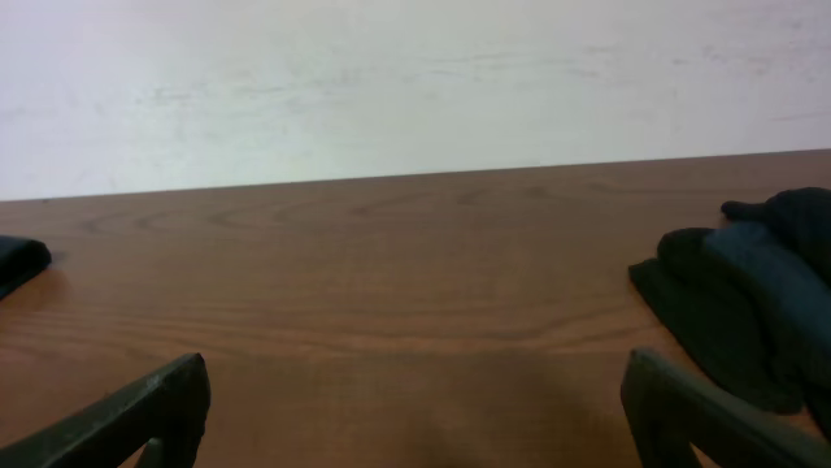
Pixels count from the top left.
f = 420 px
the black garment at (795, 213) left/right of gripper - Right.
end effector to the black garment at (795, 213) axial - 25.4 cm.
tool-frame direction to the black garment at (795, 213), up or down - Down.
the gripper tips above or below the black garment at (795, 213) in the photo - Below.
